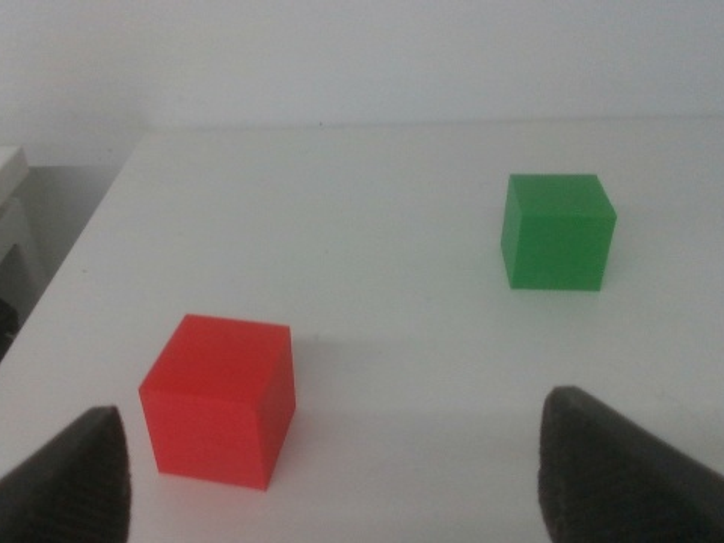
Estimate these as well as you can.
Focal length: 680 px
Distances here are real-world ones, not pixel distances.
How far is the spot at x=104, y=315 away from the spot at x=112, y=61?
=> Between the spot at x=104, y=315 and the spot at x=112, y=61, the distance is 10.9 inches.
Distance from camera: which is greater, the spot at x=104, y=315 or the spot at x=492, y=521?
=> Of the spot at x=104, y=315 and the spot at x=492, y=521, the one farther from the camera is the spot at x=104, y=315.
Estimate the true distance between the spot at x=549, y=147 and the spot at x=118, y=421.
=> Going straight from the spot at x=549, y=147 to the spot at x=118, y=421 covers 20.6 inches.
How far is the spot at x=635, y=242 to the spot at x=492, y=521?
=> From the spot at x=635, y=242 to the spot at x=492, y=521 it is 9.5 inches.
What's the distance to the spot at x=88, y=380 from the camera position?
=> The distance between the lens and the spot at x=88, y=380 is 13.9 inches.
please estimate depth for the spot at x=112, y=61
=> Relative to the camera, the spot at x=112, y=61 sits at a depth of 22.6 inches.
